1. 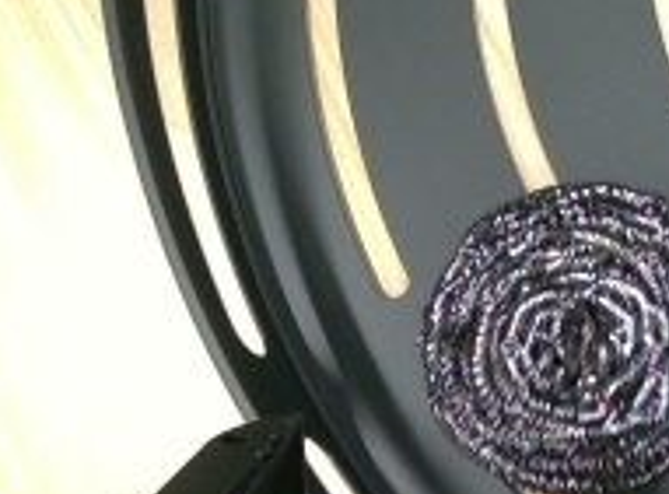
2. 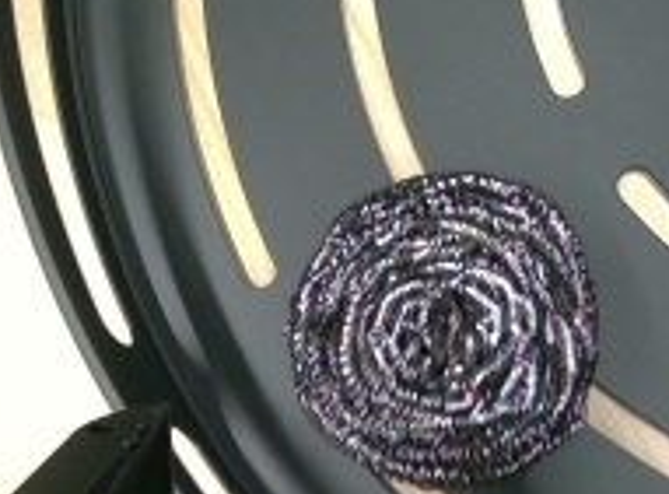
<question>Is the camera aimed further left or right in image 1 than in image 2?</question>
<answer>left</answer>
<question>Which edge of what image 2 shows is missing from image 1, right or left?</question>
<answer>right</answer>
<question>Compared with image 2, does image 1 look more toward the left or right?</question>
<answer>left</answer>
